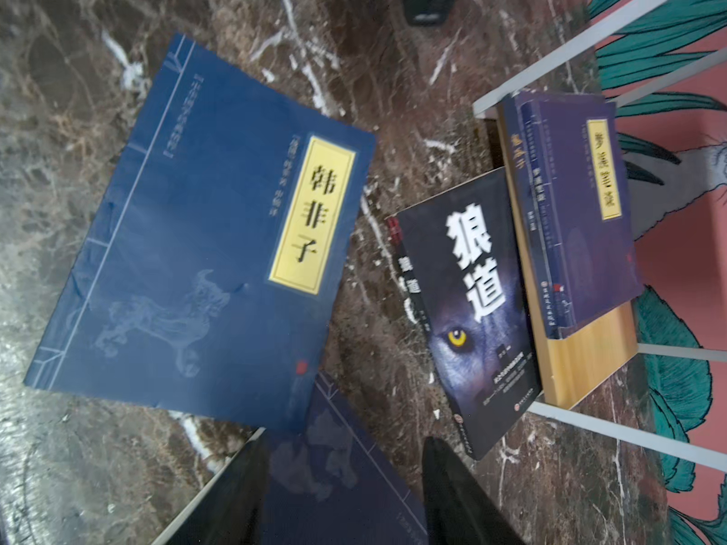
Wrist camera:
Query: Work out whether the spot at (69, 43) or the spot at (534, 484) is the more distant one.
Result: The spot at (534, 484).
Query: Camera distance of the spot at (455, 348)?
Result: 10.3 inches.
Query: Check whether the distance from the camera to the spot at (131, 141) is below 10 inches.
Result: Yes.
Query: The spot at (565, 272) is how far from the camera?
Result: 11.1 inches.
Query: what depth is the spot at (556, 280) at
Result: 11.0 inches.
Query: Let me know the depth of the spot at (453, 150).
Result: 12.0 inches.
